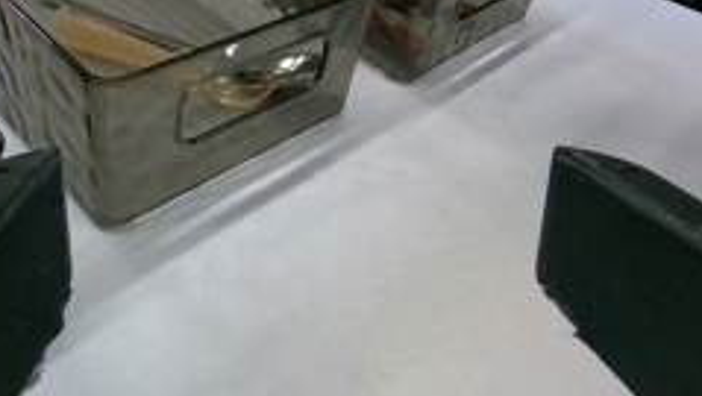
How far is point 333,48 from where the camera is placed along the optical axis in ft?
0.951

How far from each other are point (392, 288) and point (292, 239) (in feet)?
0.149

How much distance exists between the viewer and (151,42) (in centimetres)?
34.4

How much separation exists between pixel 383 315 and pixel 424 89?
0.536 ft

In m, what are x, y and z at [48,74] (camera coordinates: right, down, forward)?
(-0.112, -0.045, 0.220)

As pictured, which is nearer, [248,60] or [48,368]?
[48,368]

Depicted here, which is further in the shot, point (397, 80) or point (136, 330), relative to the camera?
point (397, 80)

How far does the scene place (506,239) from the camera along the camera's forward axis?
0.302m

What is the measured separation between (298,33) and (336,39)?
3.1 centimetres

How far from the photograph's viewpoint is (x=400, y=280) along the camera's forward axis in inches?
10.65

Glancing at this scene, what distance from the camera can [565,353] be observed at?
10.41 inches

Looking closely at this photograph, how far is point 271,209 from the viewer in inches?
11.09

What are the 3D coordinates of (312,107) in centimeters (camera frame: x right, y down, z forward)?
(-1.9, -4.5, 31.0)

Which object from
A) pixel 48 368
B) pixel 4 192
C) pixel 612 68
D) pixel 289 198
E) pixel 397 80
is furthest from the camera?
pixel 612 68

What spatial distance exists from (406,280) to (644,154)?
0.592 ft

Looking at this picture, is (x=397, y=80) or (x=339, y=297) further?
(x=397, y=80)

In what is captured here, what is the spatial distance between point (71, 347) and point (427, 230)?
0.515ft

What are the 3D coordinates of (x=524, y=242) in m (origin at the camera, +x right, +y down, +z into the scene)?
(0.076, 0.019, 0.303)

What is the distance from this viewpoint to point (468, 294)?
0.899 feet

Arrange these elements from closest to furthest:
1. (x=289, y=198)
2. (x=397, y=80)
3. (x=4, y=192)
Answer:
(x=4, y=192) → (x=289, y=198) → (x=397, y=80)

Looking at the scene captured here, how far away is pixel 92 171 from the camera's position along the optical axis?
231 millimetres

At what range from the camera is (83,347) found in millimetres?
216
